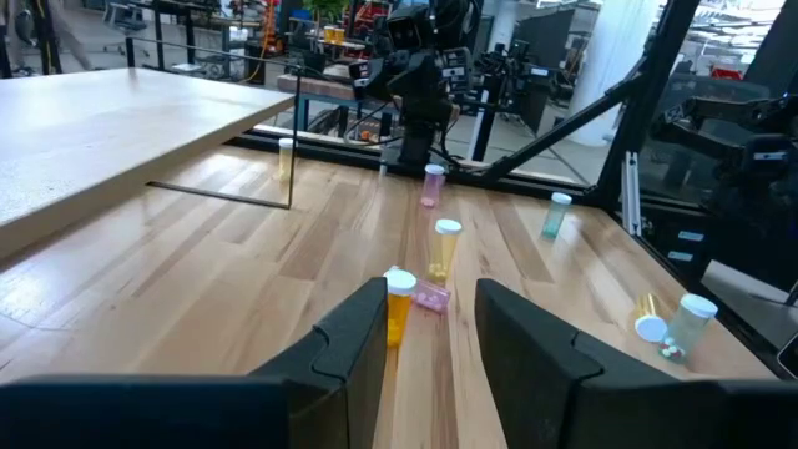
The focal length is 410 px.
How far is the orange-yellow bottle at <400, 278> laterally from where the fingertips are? 1.2 cm to the left
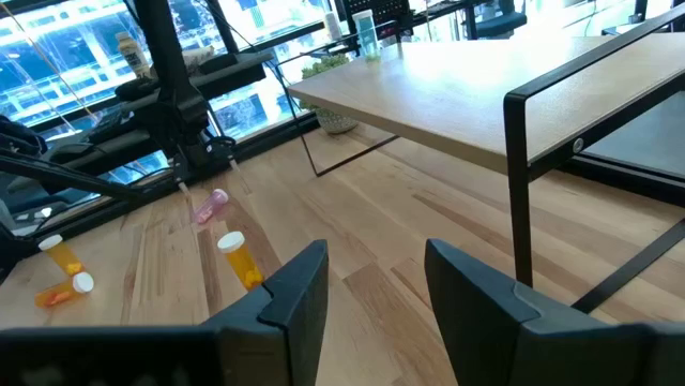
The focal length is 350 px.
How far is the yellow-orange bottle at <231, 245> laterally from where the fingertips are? 12.7 cm to the left
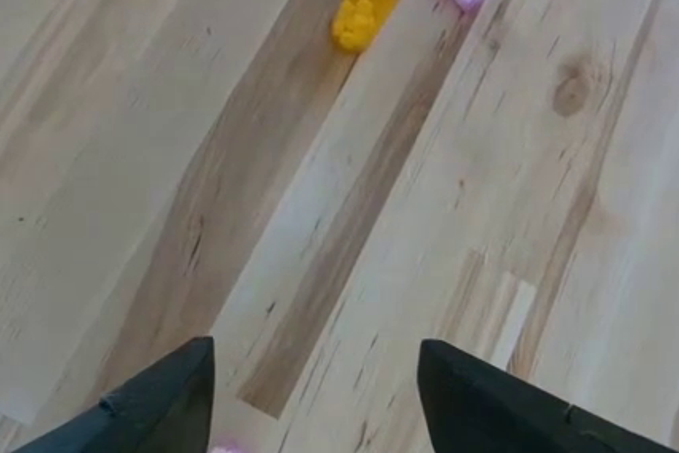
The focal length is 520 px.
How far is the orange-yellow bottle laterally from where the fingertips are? 2.2 cm to the right
